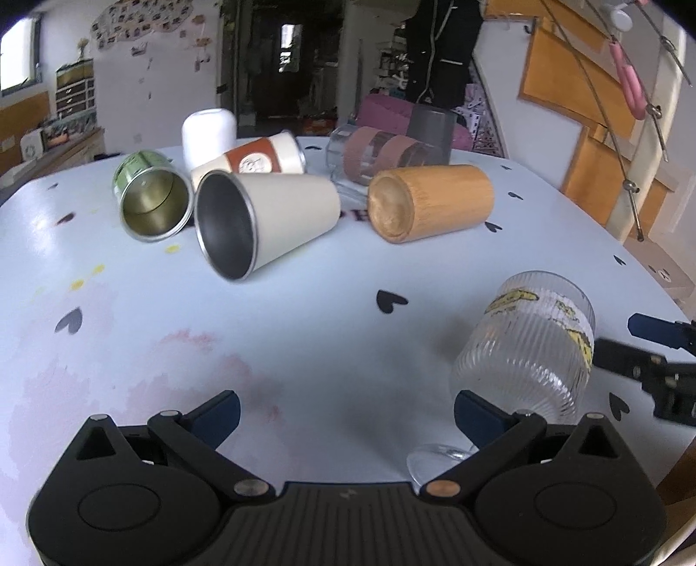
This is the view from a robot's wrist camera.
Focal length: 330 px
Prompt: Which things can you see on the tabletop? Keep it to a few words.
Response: Various cups, a wooden cylinder, a clear glass

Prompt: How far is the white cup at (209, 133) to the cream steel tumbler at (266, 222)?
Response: Around 169 mm.

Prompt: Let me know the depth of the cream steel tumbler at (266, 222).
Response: About 198 mm from the camera.

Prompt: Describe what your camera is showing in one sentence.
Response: A black gripper faces a white table with dark heart marks, where several cups and a clear glass lie on their sides in a cluttered room.

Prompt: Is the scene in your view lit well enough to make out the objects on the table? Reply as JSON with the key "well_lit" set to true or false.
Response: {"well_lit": true}

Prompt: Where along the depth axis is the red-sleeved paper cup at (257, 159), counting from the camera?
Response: Approximately 263 mm.

